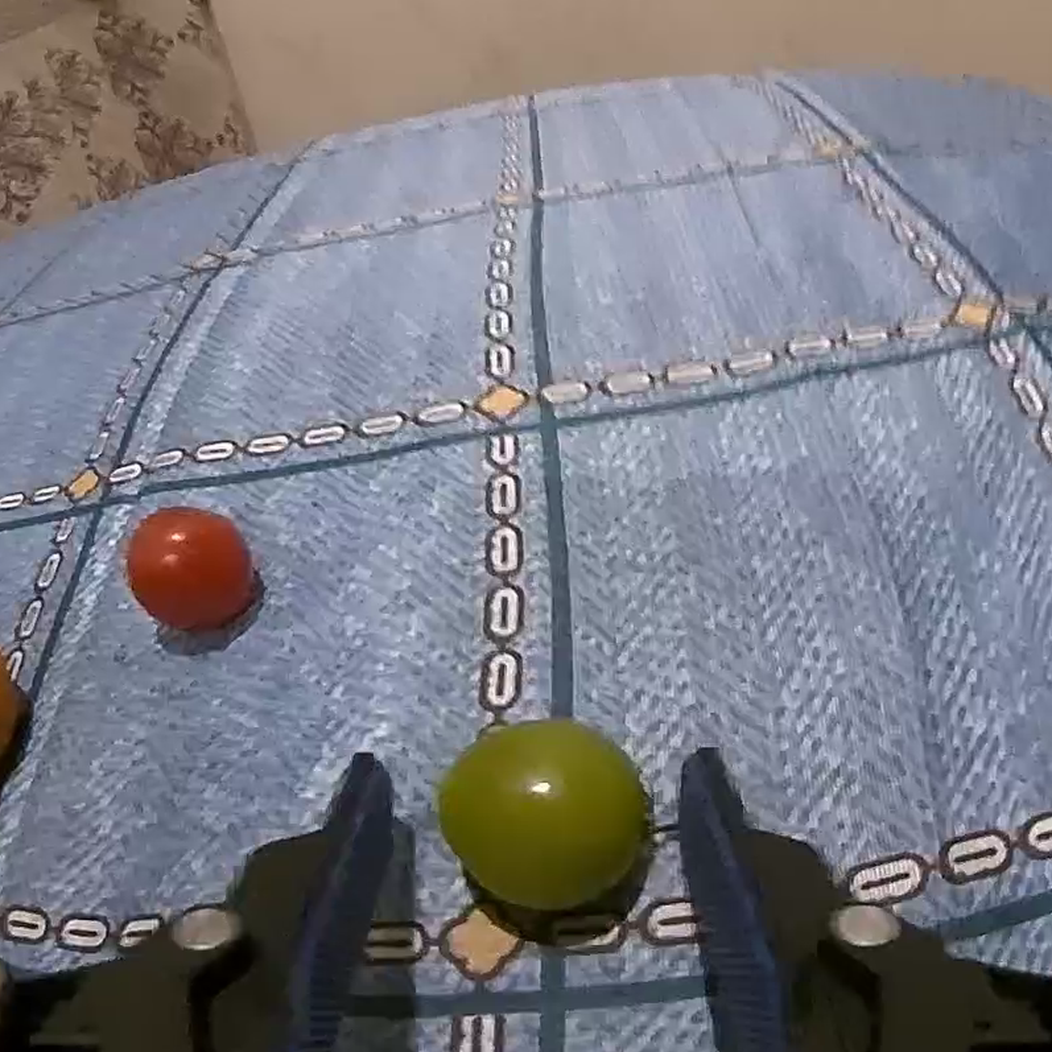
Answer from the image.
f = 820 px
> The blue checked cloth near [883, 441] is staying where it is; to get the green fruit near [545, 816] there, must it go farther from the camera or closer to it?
Farther
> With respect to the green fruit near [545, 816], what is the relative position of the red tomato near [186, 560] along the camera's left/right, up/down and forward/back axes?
7.3 cm to the left, 3.4 cm up, 5.3 cm forward
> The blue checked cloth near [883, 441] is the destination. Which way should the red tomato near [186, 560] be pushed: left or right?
Right
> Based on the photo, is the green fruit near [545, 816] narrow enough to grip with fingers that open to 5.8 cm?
Yes
